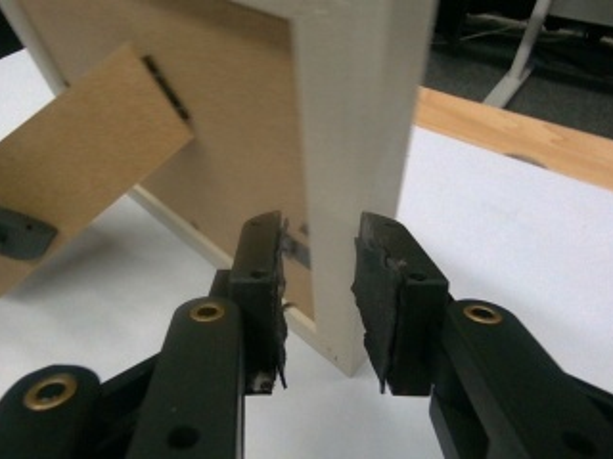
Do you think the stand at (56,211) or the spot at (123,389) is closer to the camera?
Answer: I'd say the spot at (123,389).
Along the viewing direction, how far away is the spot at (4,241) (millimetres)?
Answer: Roughly 178 millimetres.
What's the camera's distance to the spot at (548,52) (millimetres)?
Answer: Depth: 1624 millimetres.
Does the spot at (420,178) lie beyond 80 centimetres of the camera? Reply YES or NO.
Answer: NO
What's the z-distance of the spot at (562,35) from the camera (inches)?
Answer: 66 inches from the camera.
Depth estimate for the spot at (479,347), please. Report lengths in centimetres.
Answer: I'd say 6 centimetres.
